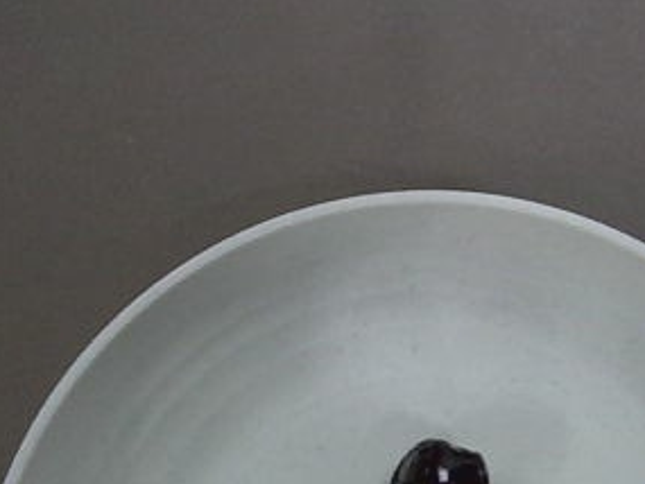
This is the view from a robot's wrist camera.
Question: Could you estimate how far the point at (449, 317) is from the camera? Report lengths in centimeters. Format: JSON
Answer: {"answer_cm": 25.1}

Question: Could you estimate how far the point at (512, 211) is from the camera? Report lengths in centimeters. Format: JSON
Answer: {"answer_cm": 23.4}

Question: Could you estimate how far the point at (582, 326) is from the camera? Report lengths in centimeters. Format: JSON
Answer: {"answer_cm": 24.7}

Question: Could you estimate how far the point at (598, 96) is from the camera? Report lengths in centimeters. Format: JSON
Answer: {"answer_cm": 27.1}

